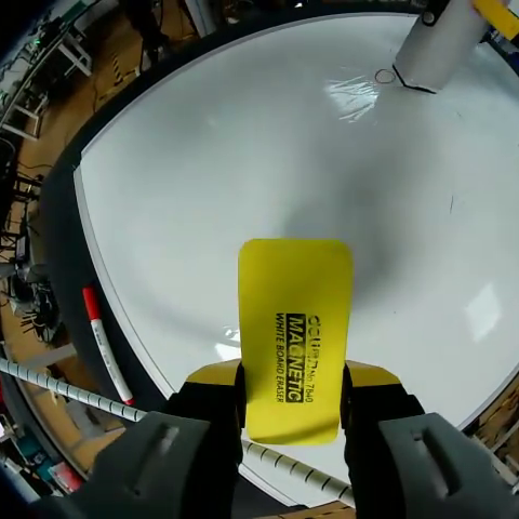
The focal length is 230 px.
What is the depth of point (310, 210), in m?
0.179
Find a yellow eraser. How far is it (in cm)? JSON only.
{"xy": [295, 281], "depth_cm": 9.8}
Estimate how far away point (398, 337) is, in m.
0.179
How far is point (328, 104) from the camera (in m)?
0.178
